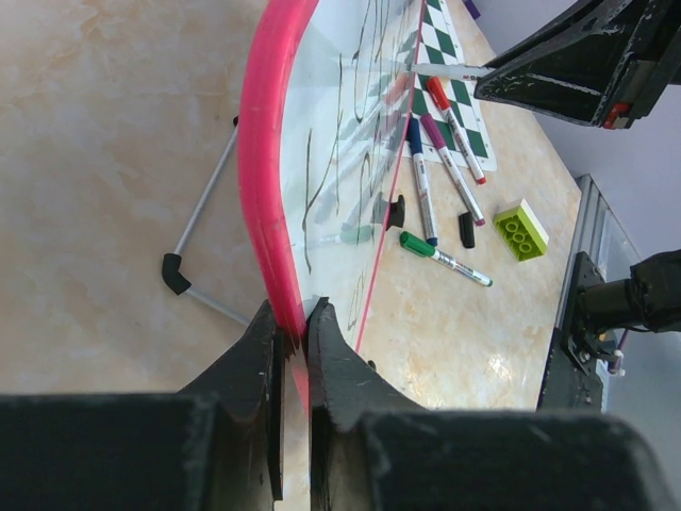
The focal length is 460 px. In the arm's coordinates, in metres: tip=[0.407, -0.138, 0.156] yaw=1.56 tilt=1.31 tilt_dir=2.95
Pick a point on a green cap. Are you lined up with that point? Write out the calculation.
Green cap: at (413, 244)
Where the gripper would land if lowered straight down: (152, 368)
Offset right in the picture: about 0.234 m
Offset up in the picture: about 0.136 m
Picture right, in the arm's axes = (cos(yaw), sin(yaw)) = (cos(1.56), sin(1.56)) = (0.011, 1.000)
Picture up, in the arm's axes = (-sin(yaw), cos(yaw)) = (-1.000, 0.011)
Move = offset right * picture right + offset up * picture up = 0.234 * (0.011, 1.000) + 0.136 * (-1.000, 0.011) = (-0.133, 0.235) m
New position = tip + move = (0.407, -0.138) + (-0.133, 0.235) = (0.274, 0.097) m
Length of the move = sqrt((-0.133)^2 + 0.235^2) = 0.270 m
Lined up (within 0.02 m)? 0.270 >= 0.02, so no
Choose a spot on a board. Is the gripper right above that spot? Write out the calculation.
Board: at (328, 84)
Where the gripper would land if lowered straight down: (152, 368)
Offset right in the picture: about -0.026 m (measured parallel to the ground, though from here the point appears right of the landing spot)
Offset up in the picture: about 0.041 m
Picture right, in the arm's axes = (cos(yaw), sin(yaw)) = (cos(1.56), sin(1.56)) = (0.011, 1.000)
Picture up, in the arm's axes = (-sin(yaw), cos(yaw)) = (-1.000, 0.011)
Move = offset right * picture right + offset up * picture up = -0.026 * (0.011, 1.000) + 0.041 * (-1.000, 0.011) = (-0.041, -0.026) m
New position = tip + move = (0.407, -0.138) + (-0.041, -0.026) = (0.366, -0.164) m
Length of the move = sqrt((-0.041)^2 + (-0.026)^2) = 0.049 m
Lined up (within 0.02 m)? 0.049 >= 0.02, so no
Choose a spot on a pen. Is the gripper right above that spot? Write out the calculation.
Pen: at (428, 122)
Where the gripper would land if lowered straight down: (152, 368)
Offset right in the picture: about 0.279 m
Offset up in the picture: about 0.294 m
Picture right, in the arm's axes = (cos(yaw), sin(yaw)) = (cos(1.56), sin(1.56)) = (0.011, 1.000)
Picture up, in the arm's axes = (-sin(yaw), cos(yaw)) = (-1.000, 0.011)
Move = offset right * picture right + offset up * picture up = 0.279 * (0.011, 1.000) + 0.294 * (-1.000, 0.011) = (-0.291, 0.282) m
New position = tip + move = (0.407, -0.138) + (-0.291, 0.282) = (0.116, 0.144) m
Length of the move = sqrt((-0.291)^2 + 0.282^2) = 0.405 m
Lined up (within 0.02 m)? 0.405 >= 0.02, so no
